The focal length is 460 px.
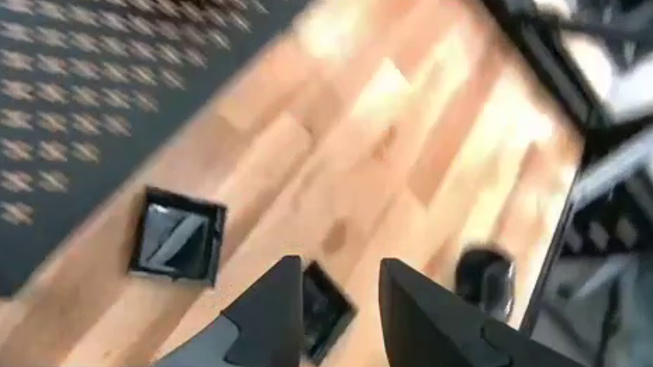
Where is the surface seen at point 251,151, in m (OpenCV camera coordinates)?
(-0.063, -0.027, 0.380)

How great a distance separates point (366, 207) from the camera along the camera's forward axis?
436 mm

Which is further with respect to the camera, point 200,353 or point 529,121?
point 529,121

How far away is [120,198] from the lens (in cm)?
31.4

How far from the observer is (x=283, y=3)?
23.6cm

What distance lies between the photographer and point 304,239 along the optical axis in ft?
1.28

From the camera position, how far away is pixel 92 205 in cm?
16.5

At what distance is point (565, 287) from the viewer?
2.04 metres

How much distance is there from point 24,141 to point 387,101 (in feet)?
1.22

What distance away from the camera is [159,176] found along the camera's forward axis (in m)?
0.33

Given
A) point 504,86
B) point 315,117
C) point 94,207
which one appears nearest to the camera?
point 94,207

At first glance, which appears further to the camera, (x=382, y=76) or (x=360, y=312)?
(x=382, y=76)

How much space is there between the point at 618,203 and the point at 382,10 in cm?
49.3

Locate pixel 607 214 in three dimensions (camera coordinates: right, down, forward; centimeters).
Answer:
(44.3, 5.0, 73.4)

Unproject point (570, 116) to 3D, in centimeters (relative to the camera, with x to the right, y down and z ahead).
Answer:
(35.0, -9.6, 67.0)

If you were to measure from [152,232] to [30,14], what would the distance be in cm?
17.4

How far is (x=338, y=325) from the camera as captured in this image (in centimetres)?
37.9

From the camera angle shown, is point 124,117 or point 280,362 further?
point 124,117

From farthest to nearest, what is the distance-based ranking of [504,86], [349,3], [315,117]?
1. [504,86]
2. [349,3]
3. [315,117]

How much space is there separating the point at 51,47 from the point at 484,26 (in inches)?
22.03

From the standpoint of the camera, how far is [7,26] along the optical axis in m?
0.16

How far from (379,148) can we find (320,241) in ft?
0.40

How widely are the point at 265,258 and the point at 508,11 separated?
0.47m
